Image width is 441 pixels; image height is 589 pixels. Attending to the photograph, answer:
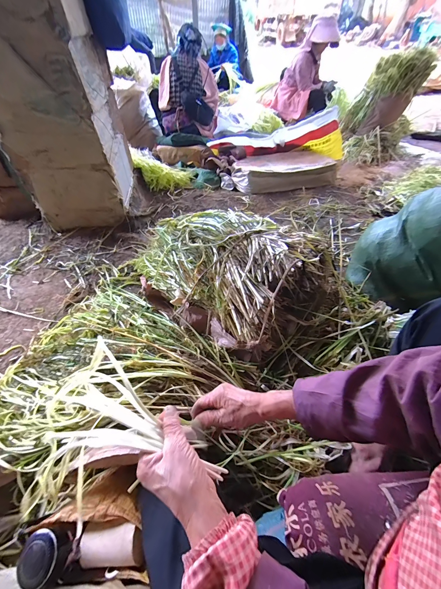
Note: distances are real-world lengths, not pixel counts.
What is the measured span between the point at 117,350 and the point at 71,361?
0.490 feet

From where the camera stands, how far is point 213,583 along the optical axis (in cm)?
22.5

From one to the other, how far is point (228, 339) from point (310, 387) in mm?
367

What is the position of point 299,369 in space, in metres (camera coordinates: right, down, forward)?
(0.233, 0.223, 0.724)

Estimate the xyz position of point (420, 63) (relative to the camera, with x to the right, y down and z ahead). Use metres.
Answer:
(1.413, -1.632, 1.724)

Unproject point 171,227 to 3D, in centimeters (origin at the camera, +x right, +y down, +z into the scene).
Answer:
(-18.9, -25.6, 93.6)

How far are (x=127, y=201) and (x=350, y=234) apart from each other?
114.2 centimetres

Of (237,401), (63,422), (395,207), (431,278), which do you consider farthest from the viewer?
(395,207)

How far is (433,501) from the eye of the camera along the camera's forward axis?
0.751 feet

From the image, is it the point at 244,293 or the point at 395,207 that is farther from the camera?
the point at 395,207

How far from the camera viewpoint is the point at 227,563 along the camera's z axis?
0.733 ft

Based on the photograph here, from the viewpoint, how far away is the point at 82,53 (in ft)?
2.737

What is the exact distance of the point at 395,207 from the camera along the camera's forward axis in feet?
4.614

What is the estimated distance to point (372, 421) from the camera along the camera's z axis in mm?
329

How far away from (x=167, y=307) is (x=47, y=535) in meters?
0.609

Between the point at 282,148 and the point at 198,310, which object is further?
the point at 282,148

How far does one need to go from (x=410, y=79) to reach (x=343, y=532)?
2.742m

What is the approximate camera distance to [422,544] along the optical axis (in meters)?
0.230

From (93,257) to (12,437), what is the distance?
711mm

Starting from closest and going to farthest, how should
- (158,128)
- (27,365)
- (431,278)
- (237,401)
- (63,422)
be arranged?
(237,401)
(63,422)
(27,365)
(431,278)
(158,128)

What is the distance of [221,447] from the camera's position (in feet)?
1.866

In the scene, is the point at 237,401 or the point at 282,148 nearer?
the point at 237,401

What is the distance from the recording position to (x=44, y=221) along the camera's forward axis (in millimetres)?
1167
